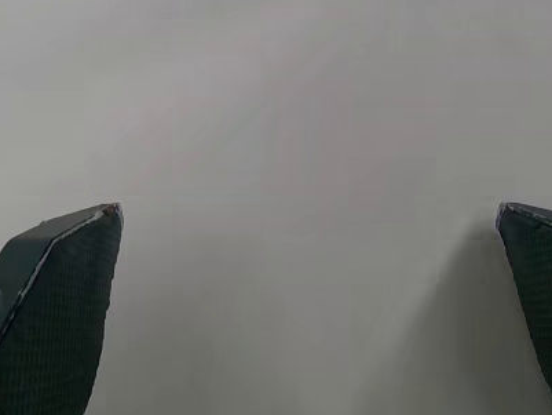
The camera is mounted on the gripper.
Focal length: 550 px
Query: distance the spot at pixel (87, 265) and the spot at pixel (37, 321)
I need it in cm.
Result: around 1.8 cm
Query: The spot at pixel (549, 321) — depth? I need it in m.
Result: around 0.085 m
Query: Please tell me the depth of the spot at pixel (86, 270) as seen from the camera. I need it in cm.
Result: around 8.3 cm
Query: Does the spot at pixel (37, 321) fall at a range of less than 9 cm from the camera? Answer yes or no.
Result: yes
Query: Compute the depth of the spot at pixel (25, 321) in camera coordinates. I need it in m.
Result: around 0.063 m
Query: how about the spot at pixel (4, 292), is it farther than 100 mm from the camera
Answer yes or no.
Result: no
